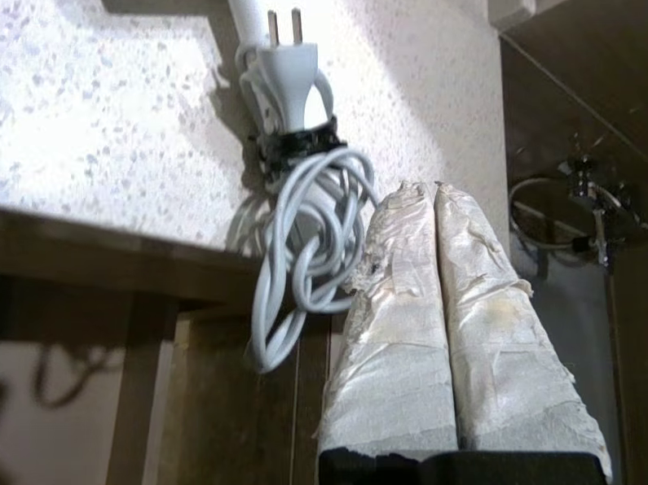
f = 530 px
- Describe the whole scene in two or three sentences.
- A pale speckled countertop fills the upper left, and a coiled white cord with a two-prong plug, held by a dark tie, hangs over its edge. Two gripper fingers wrapped in worn whitish tape reach in from the bottom. Brown wooden surfaces are below, and a looped cable with a metal part is in the dim area on the right.
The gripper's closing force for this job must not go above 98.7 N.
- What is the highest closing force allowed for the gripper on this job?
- The highest closing force allowed is 98.7 N.
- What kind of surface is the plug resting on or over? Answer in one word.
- Countertop
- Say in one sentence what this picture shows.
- A gripper with two tape-wrapped fingers is next to a bundled white power cord with a two-prong plug at the edge of a speckled countertop.
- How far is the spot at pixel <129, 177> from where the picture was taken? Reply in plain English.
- Relative to the camera, the spot at pixel <129, 177> sits at a depth of 9.7 in.
